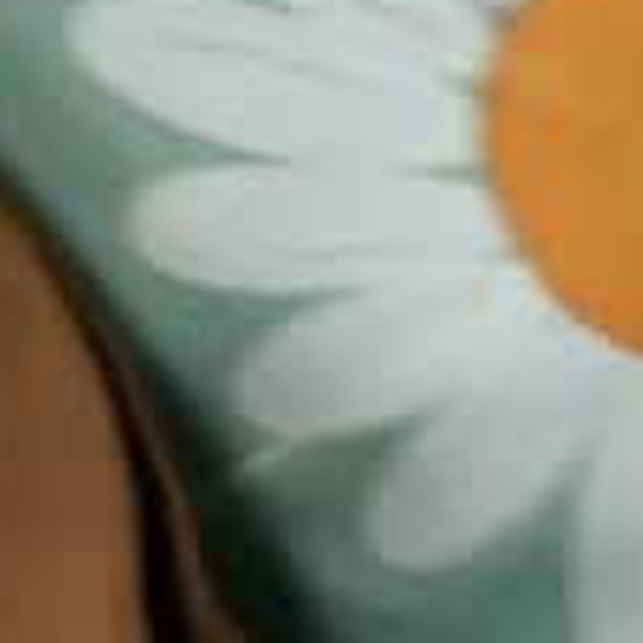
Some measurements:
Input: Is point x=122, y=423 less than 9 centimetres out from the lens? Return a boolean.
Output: False
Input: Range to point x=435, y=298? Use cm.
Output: 14.9 centimetres
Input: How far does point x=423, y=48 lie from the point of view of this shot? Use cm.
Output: 13.6 centimetres
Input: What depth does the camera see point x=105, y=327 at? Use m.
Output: 0.171 metres
